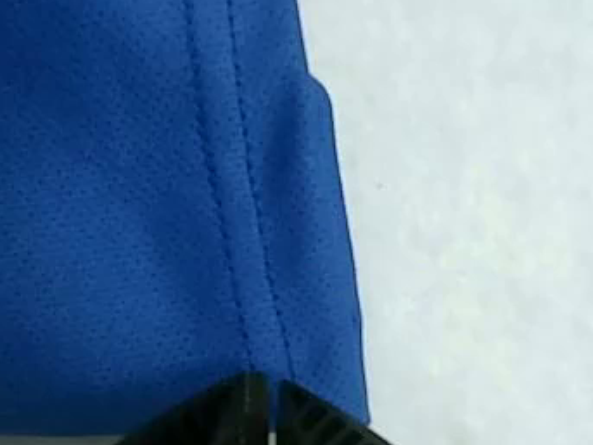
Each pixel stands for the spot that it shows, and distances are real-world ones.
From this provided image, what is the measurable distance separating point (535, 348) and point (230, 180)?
0.059m

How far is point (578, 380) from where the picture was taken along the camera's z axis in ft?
0.429

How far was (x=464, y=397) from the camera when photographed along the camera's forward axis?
0.432 ft

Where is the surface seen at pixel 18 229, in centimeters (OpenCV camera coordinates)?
(-4.4, 0.1, 12.4)

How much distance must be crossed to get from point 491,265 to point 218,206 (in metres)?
0.049

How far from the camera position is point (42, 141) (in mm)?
128

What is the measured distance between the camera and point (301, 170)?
0.434ft

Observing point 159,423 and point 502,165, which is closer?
point 159,423

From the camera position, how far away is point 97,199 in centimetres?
12.7

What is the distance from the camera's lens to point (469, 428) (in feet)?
0.428

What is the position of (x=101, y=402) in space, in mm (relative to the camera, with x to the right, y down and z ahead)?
(-32, 29, 124)

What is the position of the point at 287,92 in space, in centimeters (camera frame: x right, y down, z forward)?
(-0.1, -2.2, 13.6)

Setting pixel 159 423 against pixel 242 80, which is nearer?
pixel 159 423

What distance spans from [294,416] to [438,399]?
31mm

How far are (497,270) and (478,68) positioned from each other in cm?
3.7

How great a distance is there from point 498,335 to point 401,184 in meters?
0.031

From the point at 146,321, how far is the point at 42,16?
51mm

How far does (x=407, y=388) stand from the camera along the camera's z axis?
133 millimetres

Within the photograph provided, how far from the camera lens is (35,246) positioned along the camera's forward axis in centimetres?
12.4

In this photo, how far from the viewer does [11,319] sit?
12.2 centimetres
